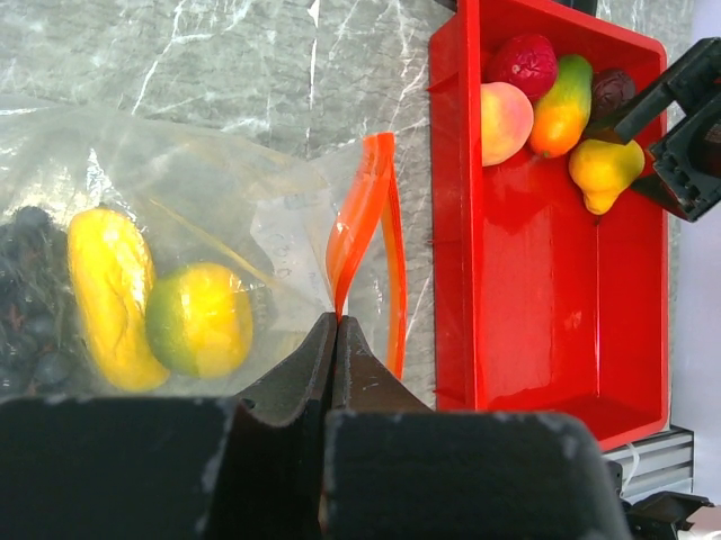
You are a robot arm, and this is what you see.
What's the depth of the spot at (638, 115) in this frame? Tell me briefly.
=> About 0.387 m.
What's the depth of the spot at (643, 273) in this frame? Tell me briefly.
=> About 0.505 m.
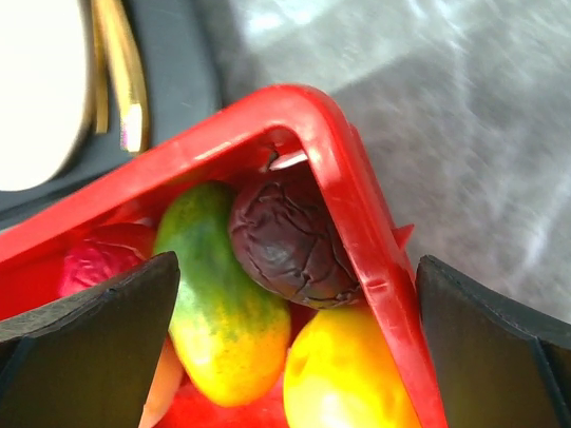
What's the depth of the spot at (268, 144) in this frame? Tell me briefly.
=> About 0.159 m.
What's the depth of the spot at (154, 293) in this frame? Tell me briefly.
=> About 0.130 m.
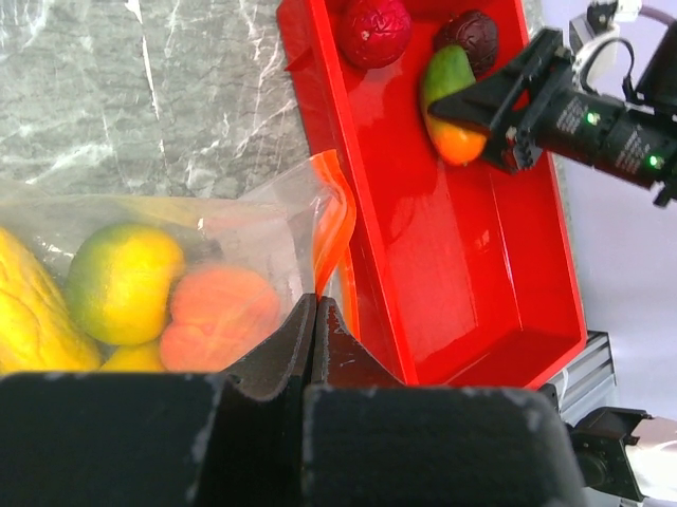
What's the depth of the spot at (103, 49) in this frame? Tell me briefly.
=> About 0.288 m.
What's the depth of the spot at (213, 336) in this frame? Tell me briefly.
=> About 0.265 m.
